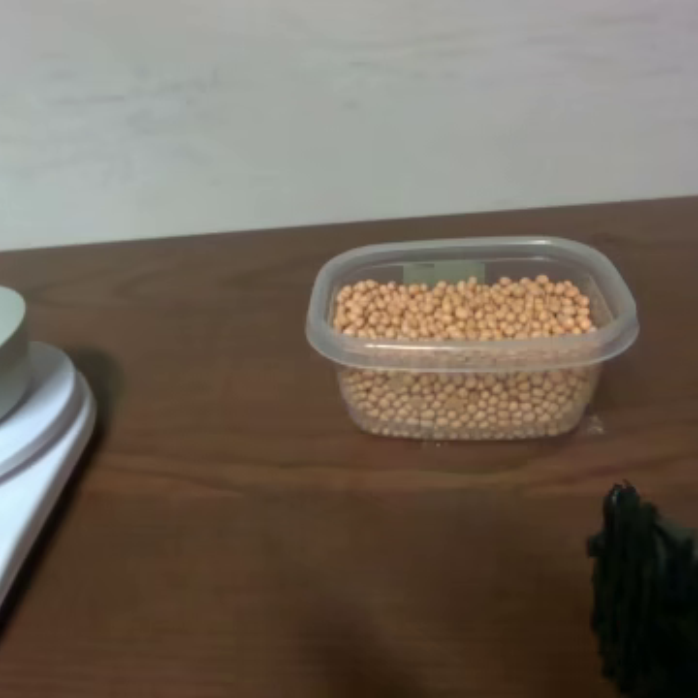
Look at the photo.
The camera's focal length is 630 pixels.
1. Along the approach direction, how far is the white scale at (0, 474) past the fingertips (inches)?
7.6 inches.
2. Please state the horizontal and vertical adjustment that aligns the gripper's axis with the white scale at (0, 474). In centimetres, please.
Left by 14.1 centimetres; down by 12.2 centimetres.
